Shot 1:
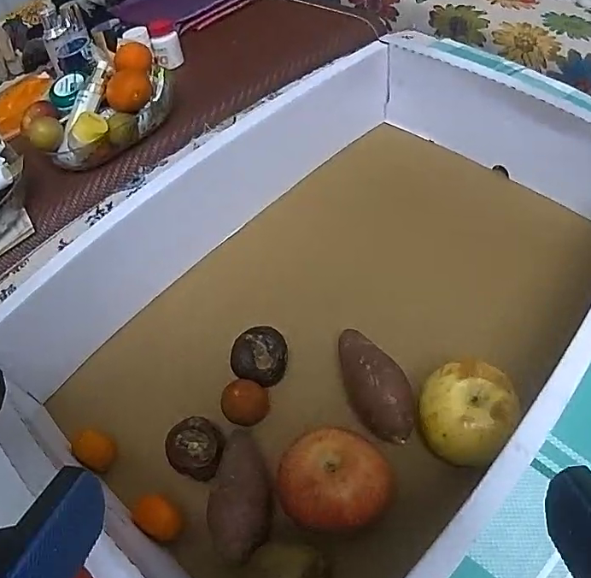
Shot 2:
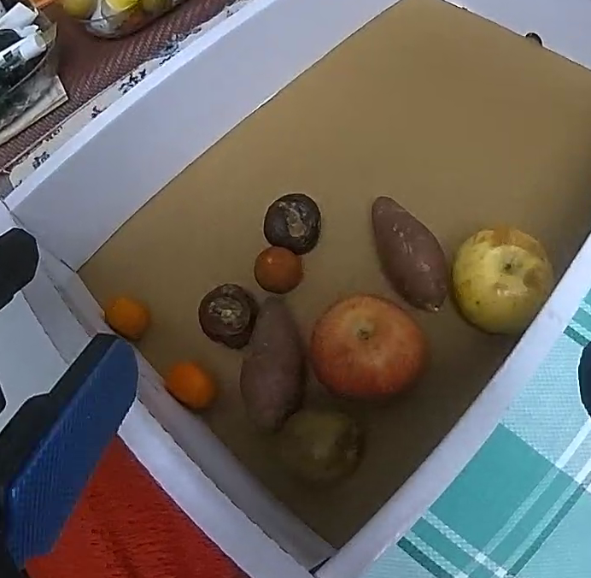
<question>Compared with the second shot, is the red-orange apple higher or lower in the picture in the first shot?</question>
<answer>lower</answer>
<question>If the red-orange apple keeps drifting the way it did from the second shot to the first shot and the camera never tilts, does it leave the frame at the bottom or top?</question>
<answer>bottom</answer>
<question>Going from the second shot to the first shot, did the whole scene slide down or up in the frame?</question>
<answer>down</answer>
